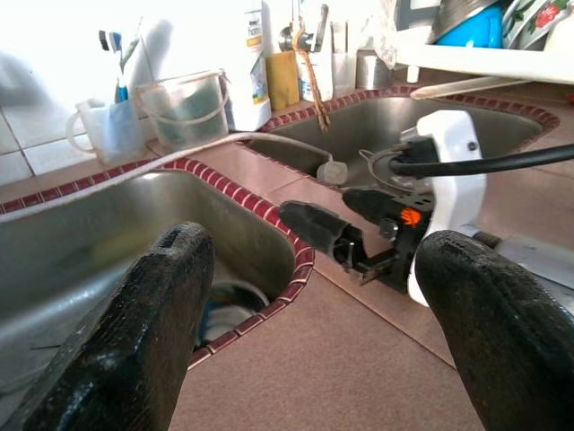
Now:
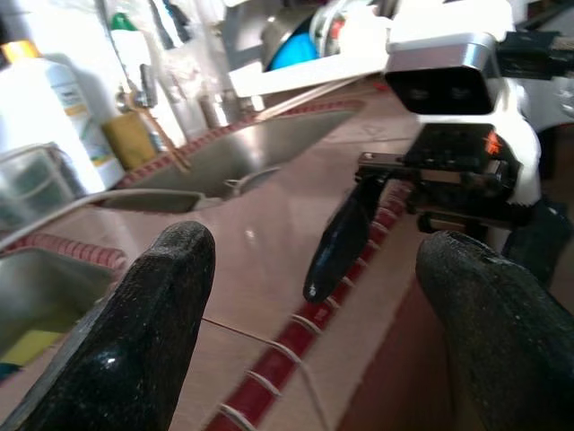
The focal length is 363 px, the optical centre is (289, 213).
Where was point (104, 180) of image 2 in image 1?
[257, 120]
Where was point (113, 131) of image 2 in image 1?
[270, 68]
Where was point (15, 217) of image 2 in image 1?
[180, 139]
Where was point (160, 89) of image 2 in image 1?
[328, 34]
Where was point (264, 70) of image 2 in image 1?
[434, 40]
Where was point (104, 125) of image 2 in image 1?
[266, 60]
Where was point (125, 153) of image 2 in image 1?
[274, 93]
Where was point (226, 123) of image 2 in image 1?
[373, 87]
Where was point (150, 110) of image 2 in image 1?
[310, 55]
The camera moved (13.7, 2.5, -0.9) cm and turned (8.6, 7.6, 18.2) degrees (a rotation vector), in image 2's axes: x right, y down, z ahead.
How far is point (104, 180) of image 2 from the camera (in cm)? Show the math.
Same point in image 1: (257, 120)
Lens distortion: small
Without the rotation = (257, 120) rotated by (-8.6, -7.6, -18.2) degrees = (191, 196)
Parallax in x = 191 - 104 = 87 px
Pixels from centre = 191 - 289 = -98 px
Depth = (focal length * move right - pixels from centre * move ahead) / parallax = (363 * 13.7 - (-98) * (-0.9)) / 87 = (4973.1 - 88.2) / 87 = 4884.9 / 87 = 56.1 cm
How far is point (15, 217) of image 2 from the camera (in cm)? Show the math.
Same point in image 1: (180, 139)
Lens distortion: small
Without the rotation = (180, 139) rotated by (-8.6, -7.6, -18.2) degrees = (117, 238)
Parallax in x = 117 - 15 = 102 px
Pixels from centre = 117 - 289 = -172 px
Depth = (focal length * move right - pixels from centre * move ahead) / parallax = (363 * 13.7 - (-172) * (-0.9)) / 102 = (4973.1 - 154.8) / 102 = 4818.3 / 102 = 47.2 cm
